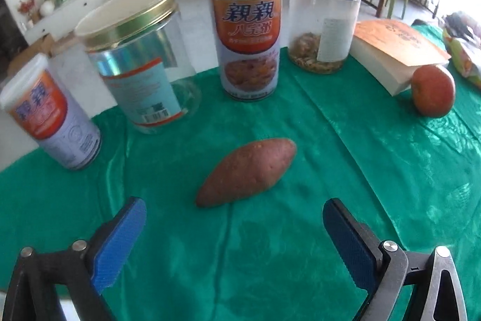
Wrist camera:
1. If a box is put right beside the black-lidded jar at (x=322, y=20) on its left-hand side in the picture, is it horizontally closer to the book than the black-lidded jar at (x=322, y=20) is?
No.
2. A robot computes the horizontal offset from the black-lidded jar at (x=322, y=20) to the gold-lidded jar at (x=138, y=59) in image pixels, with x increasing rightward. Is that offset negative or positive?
Negative.
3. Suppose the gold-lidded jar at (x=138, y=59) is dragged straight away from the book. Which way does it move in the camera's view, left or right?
Left.
